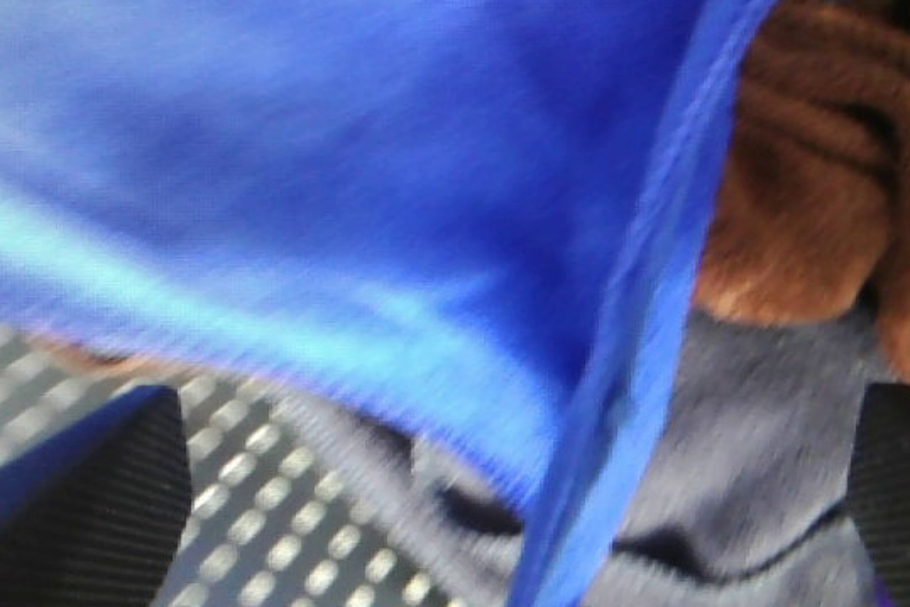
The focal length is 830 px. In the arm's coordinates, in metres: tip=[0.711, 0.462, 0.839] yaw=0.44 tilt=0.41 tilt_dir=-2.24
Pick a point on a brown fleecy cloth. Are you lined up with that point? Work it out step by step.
Brown fleecy cloth: at (899, 196)
Where the gripper would land: (601, 293)
Error right in the picture ≈ 0.046 m
Error up in the picture ≈ 0.020 m
Picture right, in the arm's axes = (cos(yaw), sin(yaw)) = (cos(0.44), sin(0.44)) = (0.905, 0.426)
Picture up, in the arm's axes = (-sin(yaw), cos(yaw)) = (-0.426, 0.905)
Move = error right × picture right + error up × picture up = 0.046 × (0.905, 0.426) + 0.020 × (-0.426, 0.905) = (0.033, 0.038) m
New position = tip + move = (0.711, 0.462) + (0.033, 0.038) = (0.744, 0.500) m
Length of the move = √(0.033² + 0.038²) = 0.050 m
Lined up (within 0.02 m)? 0.050 ≥ 0.02, so no
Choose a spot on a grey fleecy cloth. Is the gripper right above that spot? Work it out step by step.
Grey fleecy cloth: at (729, 432)
Where the gripper would land: (601, 293)
Error right in the picture ≈ 0.027 m
Error up in the picture ≈ -0.027 m
Picture right, in the arm's axes = (cos(yaw), sin(yaw)) = (cos(0.44), sin(0.44)) = (0.905, 0.426)
Picture up, in the arm's axes = (-sin(yaw), cos(yaw)) = (-0.426, 0.905)
Move = error right × picture right + error up × picture up = 0.027 × (0.905, 0.426) + (-0.027) × (-0.426, 0.905) = (0.036, -0.013) m
New position = tip + move = (0.711, 0.462) + (0.036, -0.013) = (0.747, 0.449) m
Length of the move = √(0.036² + (-0.013)²) = 0.038 m
Lined up (within 0.02 m)? 0.038 ≥ 0.02, so no
